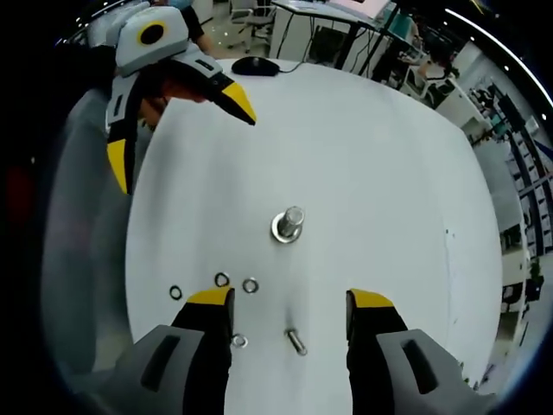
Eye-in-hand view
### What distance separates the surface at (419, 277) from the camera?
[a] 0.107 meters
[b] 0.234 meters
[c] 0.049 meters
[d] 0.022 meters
b

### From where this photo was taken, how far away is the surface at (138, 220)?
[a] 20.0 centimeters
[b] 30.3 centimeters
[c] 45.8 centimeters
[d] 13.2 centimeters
a

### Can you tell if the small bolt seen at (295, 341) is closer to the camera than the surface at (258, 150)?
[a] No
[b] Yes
b

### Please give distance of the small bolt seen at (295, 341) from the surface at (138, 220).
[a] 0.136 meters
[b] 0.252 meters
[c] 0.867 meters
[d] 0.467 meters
b

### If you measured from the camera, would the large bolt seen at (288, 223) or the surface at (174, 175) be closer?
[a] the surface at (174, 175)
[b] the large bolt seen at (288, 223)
b

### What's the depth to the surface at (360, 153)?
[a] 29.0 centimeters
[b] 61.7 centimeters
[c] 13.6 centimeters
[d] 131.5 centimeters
a

